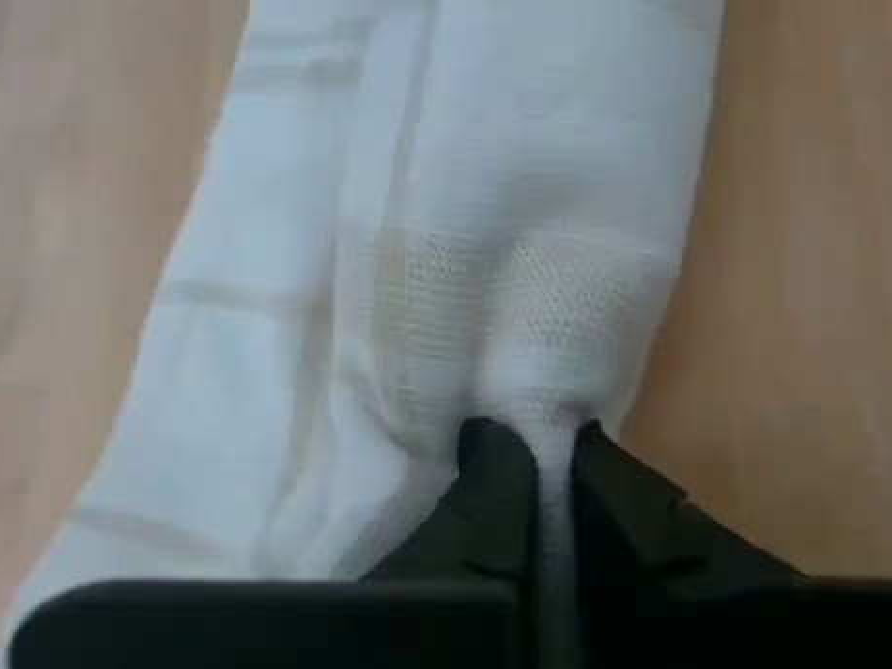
Input: Along the approach axis only, how far from the fingertips to the towel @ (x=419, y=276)? Give it in m. Number only.
Output: 0.018
Input: To get my fingers lined up with the towel, which way and how far do I move sideways? Give it in m. Number only. Use signs: + is left.
Output: +0.023
Input: vertical gripper-frame offset to the towel? Give it in m. Number only. Positive means down.
Output: -0.029
